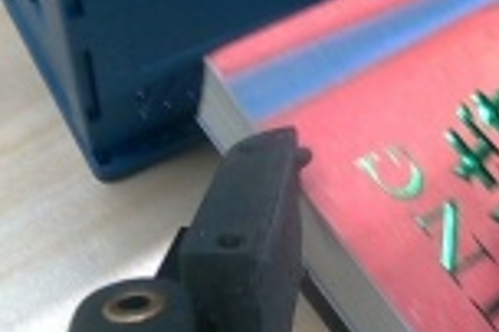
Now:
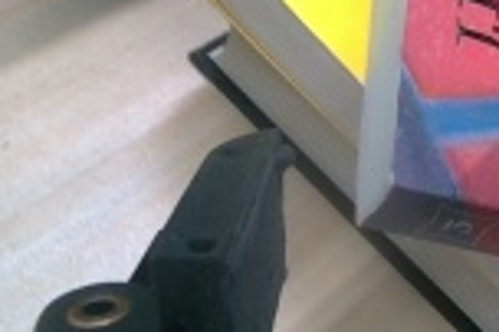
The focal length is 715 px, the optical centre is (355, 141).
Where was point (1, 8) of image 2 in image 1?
[106, 210]
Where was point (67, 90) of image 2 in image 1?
hidden
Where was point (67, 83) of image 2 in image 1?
hidden
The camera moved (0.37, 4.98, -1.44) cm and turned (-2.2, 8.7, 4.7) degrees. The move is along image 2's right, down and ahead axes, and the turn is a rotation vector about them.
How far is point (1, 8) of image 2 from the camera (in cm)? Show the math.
In image 1: (106, 210)
Lens distortion: small
With the camera's turn undone = (106, 210) rotated by (2.2, -8.7, -4.7) degrees = (-16, 212)
Parallax in y = 212 - 8 = 204 px
Pixels from centre = 212 - 141 = 71 px
Depth = (focal length × move down - pixels from centre × move ahead) / parallax = (715 × 4.98 - 71 × (-1.44)) / 204 = (3560.7 - (-102.24)) / 204 = 3662.94 / 204 = 18.0 cm
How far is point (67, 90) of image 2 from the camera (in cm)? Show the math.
In image 1: hidden, so can't triangulate
Depth by eye ≈ 17.3 cm
